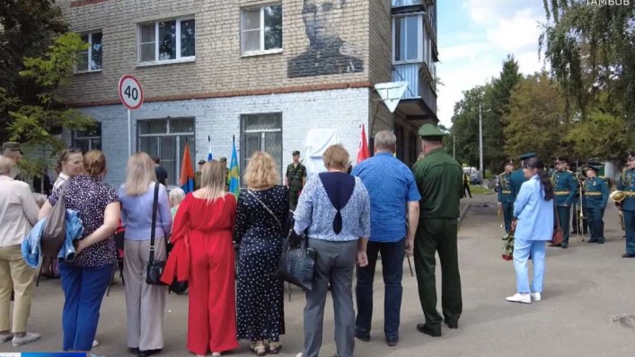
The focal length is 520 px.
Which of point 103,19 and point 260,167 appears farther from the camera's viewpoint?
point 103,19

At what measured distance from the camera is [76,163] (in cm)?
461

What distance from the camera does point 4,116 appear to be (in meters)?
14.1

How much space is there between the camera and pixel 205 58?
14042mm

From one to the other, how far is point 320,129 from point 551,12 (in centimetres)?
1286

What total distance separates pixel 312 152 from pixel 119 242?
708 cm

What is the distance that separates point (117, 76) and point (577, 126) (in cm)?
3655

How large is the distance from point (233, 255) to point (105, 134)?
1212cm

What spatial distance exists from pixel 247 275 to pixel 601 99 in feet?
94.0

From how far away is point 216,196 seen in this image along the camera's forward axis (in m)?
4.60

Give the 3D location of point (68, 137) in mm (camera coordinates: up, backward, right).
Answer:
(1316, -16084, -7931)

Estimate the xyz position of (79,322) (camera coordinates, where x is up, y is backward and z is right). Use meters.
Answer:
(-1.22, -4.32, -2.03)

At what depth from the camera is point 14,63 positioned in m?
14.2

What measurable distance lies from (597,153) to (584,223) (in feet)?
98.6

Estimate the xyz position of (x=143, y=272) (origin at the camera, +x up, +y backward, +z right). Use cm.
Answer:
(-87, -473, -162)

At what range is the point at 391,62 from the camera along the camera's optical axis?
1560 centimetres

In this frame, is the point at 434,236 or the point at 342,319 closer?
the point at 342,319

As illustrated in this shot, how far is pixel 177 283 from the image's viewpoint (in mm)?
4661

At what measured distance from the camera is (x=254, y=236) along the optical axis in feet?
15.4

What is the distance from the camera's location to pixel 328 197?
178 inches

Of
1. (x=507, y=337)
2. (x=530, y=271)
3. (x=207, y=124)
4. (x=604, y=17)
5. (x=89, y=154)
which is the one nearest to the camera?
(x=89, y=154)

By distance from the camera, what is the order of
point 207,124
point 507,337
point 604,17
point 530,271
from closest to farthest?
1. point 507,337
2. point 530,271
3. point 207,124
4. point 604,17

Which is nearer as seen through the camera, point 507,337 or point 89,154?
point 89,154
